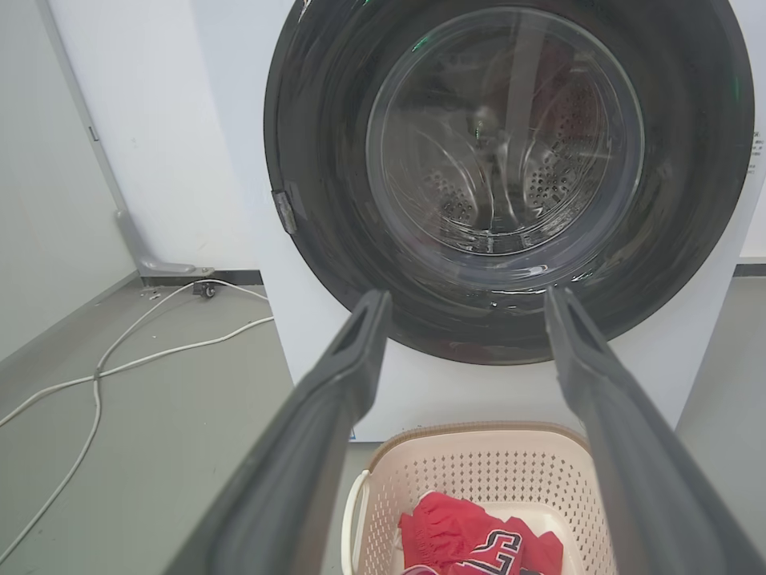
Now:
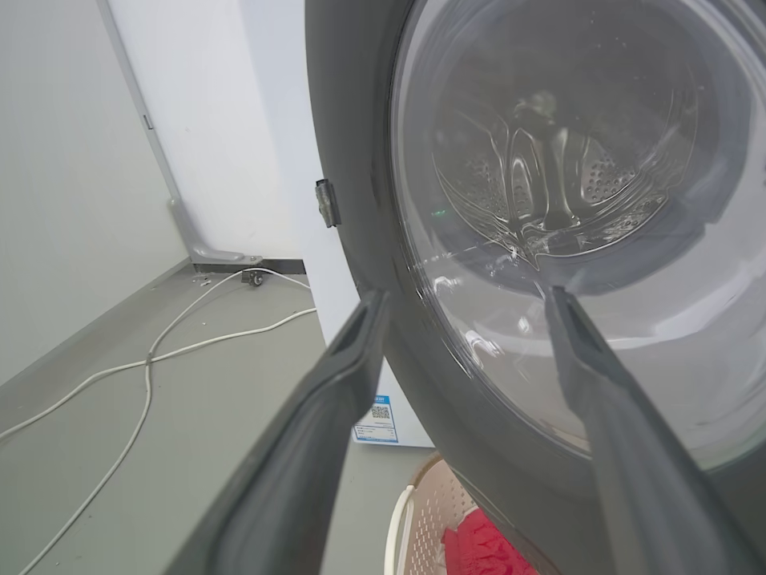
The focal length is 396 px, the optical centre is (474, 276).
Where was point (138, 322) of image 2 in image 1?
[83, 338]
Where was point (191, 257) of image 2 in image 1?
[138, 270]
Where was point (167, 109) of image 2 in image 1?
[113, 121]
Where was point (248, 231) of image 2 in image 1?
[200, 243]
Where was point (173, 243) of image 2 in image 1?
[120, 256]
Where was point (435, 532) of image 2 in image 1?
[392, 517]
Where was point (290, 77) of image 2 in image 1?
[245, 97]
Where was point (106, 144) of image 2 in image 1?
[50, 156]
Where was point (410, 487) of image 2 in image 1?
[365, 472]
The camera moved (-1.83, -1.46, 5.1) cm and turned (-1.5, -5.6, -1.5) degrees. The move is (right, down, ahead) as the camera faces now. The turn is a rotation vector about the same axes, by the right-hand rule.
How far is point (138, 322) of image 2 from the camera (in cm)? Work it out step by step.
In image 1: (83, 338)
Lens distortion: too large to triangulate
Depth by eye ~ 101.2 cm
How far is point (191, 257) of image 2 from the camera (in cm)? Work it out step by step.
In image 1: (138, 270)
Lens distortion: too large to triangulate
Depth by eye ~ 115.8 cm
